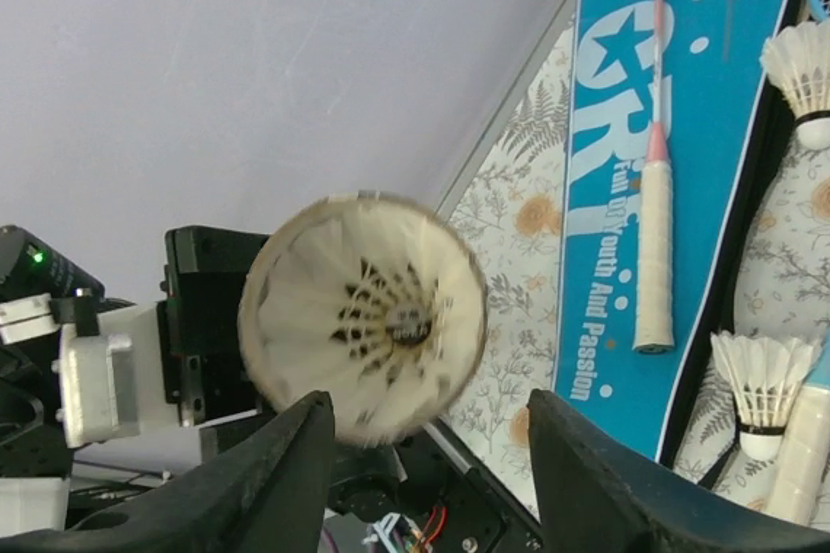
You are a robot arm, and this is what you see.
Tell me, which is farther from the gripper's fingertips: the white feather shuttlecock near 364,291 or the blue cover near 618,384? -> The blue cover.
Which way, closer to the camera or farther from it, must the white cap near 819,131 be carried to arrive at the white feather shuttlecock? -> Closer.
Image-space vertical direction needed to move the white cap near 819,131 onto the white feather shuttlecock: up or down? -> Down.
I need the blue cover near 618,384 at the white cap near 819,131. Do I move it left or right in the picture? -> Right.
